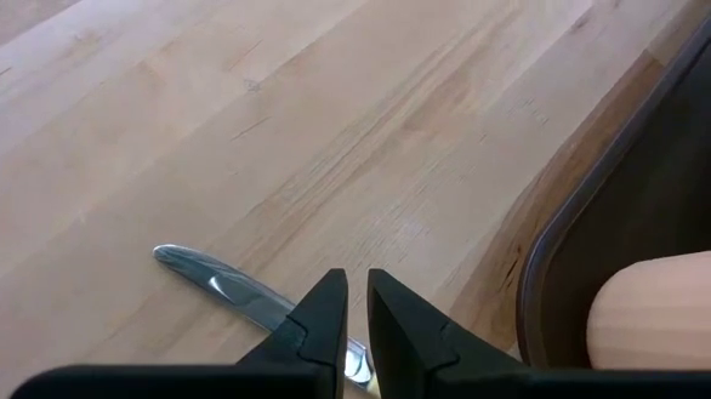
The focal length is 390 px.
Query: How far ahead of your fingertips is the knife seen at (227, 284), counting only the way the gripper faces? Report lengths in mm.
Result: 54
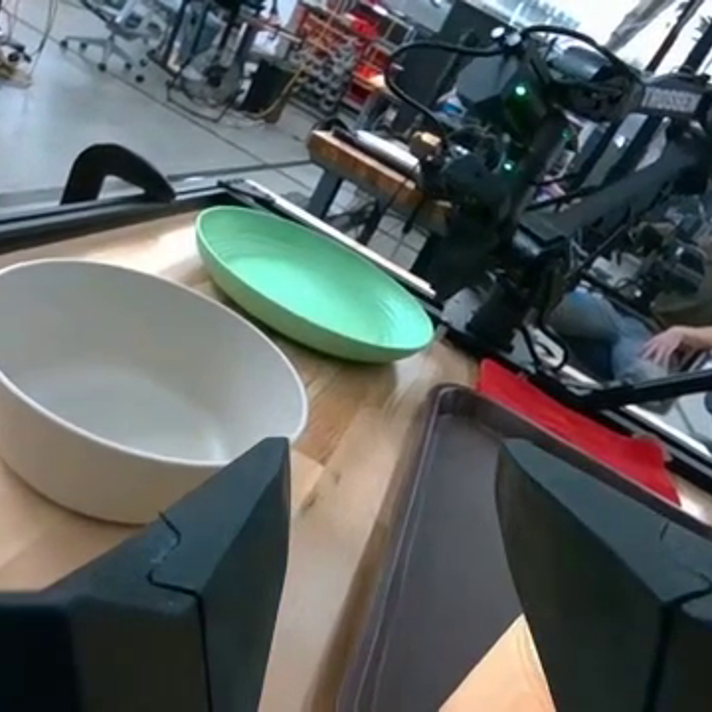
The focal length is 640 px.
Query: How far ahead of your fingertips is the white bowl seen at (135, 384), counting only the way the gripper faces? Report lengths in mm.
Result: 267
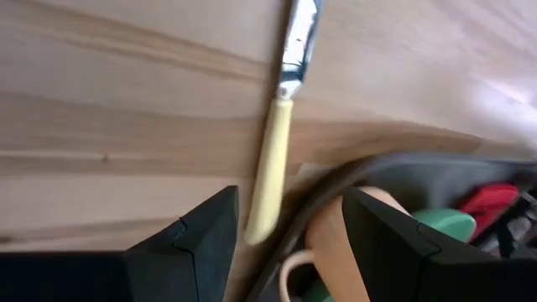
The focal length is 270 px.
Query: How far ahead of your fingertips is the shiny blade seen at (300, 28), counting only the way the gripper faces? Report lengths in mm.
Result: 28
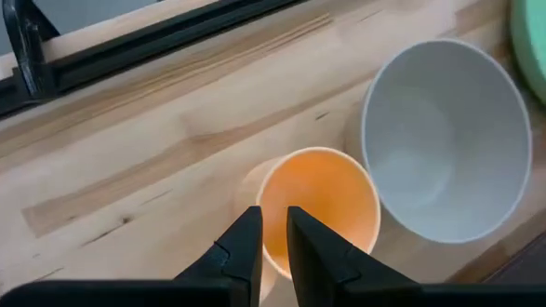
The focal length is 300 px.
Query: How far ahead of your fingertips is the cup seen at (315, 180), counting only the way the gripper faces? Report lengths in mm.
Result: 114
